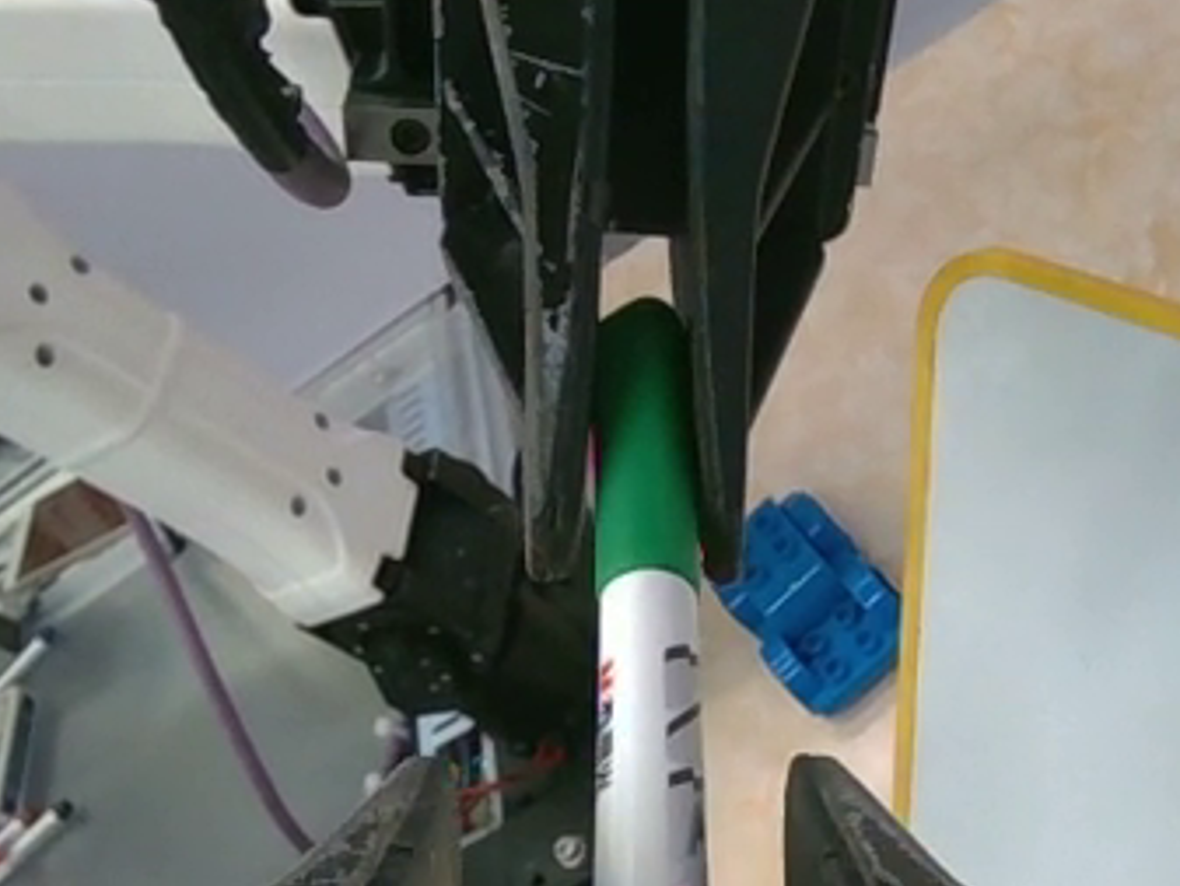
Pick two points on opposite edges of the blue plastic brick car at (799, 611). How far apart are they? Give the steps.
Actual size: about 5.3 cm
Endpoints: (759, 646), (860, 559)
Size in pixels = sqrt((860 - 759)^2 + (646 - 559)^2) = 133 px
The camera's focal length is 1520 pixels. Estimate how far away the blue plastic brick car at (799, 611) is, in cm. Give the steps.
Distance from the camera = focal length * actual size / size in pixels = 1520 * 5.3 / 133 = 60.6 cm
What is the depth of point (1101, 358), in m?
0.333
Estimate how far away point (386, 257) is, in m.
0.868
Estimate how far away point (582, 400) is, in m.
0.163
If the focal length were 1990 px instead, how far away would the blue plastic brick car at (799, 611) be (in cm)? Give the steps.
Distance from the camera = focal length * actual size / size in pixels = 1990 * 5.3 / 133 = 79.3 cm
